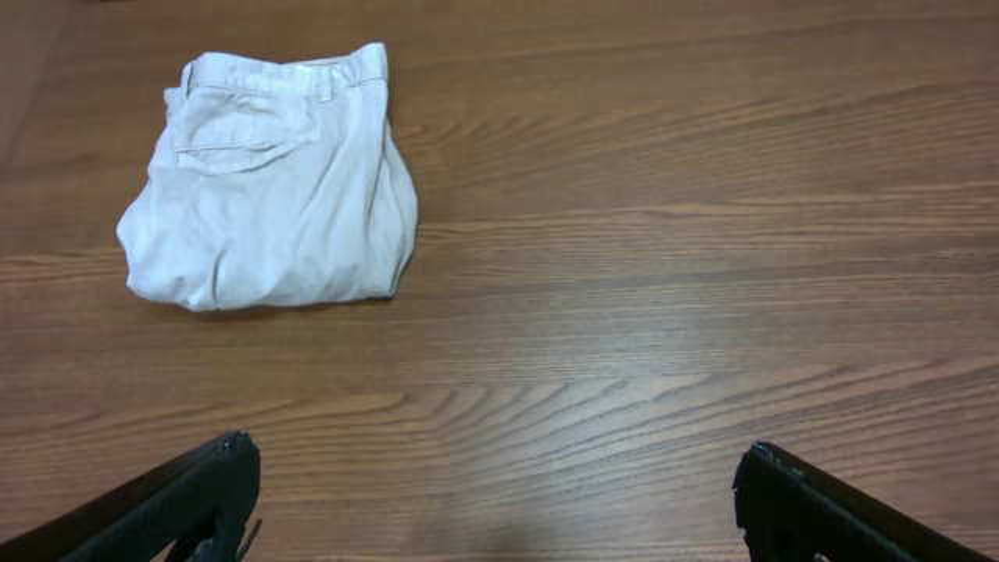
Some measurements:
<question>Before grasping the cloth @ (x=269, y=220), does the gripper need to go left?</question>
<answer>yes</answer>
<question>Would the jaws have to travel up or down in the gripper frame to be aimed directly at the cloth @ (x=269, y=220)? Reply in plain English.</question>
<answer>To aim directly at the cloth @ (x=269, y=220), the end effector must shift, in its own frame, down.</answer>
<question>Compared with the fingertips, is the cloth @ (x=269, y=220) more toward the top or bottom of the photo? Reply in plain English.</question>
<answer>The cloth @ (x=269, y=220) is closer to the top edge than the fingertips.</answer>
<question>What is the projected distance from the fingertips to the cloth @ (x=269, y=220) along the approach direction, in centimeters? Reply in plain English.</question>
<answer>To be level with the cloth @ (x=269, y=220), the gripper must still advance 33 centimeters.</answer>
